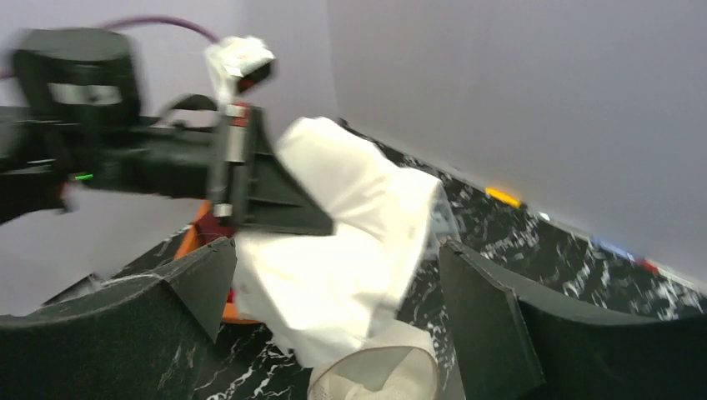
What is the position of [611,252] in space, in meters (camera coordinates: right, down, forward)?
(0.510, 0.097, 0.709)

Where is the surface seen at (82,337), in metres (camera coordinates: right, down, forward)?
(-0.049, 0.024, 0.064)

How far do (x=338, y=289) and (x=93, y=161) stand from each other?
0.672 feet

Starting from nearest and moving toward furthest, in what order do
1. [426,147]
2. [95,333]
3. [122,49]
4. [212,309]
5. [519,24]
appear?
1. [95,333]
2. [212,309]
3. [122,49]
4. [519,24]
5. [426,147]

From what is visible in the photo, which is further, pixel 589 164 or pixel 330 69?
pixel 330 69

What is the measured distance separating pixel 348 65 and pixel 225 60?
28.19 inches

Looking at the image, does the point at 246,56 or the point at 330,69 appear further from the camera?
the point at 330,69

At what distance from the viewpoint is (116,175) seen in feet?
0.887

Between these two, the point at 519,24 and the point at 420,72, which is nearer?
the point at 519,24

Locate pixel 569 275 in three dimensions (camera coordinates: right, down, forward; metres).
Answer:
(0.409, 0.136, 0.680)

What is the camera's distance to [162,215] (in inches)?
31.16

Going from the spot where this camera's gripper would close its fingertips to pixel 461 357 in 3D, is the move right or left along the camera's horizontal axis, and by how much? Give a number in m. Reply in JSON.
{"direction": "right", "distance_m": 0.043}

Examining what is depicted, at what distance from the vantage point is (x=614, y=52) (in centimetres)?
55.3

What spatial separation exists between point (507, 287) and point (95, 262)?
85.5 cm

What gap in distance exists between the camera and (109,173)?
0.883 feet

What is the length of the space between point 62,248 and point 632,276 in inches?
41.97

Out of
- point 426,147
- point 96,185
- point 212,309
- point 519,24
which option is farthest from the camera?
point 426,147

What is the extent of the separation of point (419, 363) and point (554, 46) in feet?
1.872

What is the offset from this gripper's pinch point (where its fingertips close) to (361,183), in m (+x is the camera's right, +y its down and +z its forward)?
(0.014, -0.034, 0.146)

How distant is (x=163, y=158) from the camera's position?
27.2 centimetres

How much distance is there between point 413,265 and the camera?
27.6 centimetres

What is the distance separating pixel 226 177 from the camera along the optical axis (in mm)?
274

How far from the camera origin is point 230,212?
27.4 cm

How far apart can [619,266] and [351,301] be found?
0.659 meters

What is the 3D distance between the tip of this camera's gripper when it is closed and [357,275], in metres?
0.132

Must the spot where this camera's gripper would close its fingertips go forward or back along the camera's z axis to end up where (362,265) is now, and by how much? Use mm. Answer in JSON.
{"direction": "forward", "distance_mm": 131}

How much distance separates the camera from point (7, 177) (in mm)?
237
